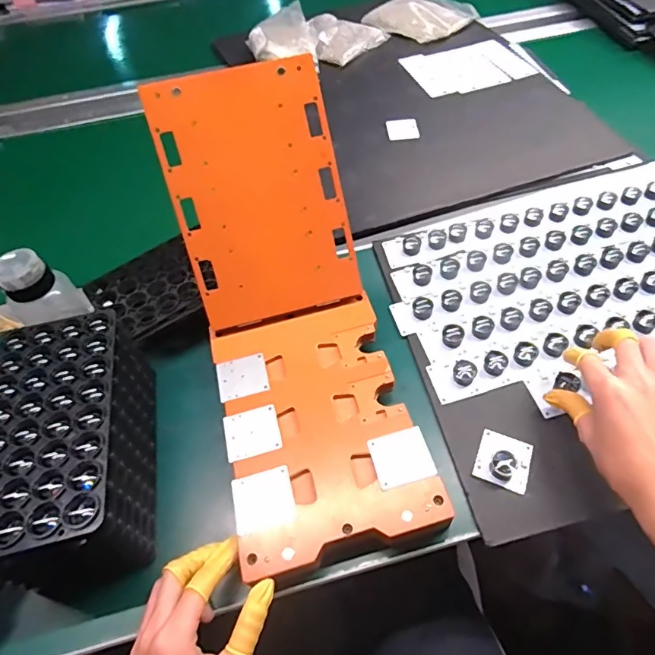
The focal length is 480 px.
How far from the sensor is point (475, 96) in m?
0.753

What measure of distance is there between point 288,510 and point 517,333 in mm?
291

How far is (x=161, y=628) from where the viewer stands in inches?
13.29

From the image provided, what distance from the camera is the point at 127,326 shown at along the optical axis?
48.1 centimetres

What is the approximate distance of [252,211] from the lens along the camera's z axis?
1.513ft

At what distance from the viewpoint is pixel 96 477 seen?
0.347 m

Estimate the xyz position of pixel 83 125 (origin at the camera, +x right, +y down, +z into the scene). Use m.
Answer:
(-0.425, -0.353, 0.842)

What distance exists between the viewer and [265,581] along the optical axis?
364 millimetres

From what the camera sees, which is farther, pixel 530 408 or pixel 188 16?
pixel 188 16

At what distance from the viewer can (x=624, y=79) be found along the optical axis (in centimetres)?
78.3

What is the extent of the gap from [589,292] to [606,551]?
55.5cm

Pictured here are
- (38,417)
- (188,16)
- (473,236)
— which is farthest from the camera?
(188,16)

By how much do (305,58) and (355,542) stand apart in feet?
1.398

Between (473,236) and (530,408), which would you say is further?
(473,236)

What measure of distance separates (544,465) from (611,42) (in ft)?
2.645

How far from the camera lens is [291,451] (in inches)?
16.54

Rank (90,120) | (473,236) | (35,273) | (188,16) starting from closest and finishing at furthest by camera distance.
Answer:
(35,273)
(473,236)
(90,120)
(188,16)

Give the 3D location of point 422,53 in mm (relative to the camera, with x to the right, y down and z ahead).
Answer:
(168, -486, 830)

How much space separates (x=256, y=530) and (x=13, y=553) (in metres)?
0.162

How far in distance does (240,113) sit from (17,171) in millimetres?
592

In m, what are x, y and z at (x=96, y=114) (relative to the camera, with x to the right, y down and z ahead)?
(-0.405, -0.376, 0.849)

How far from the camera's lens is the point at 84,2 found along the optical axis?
1.135m
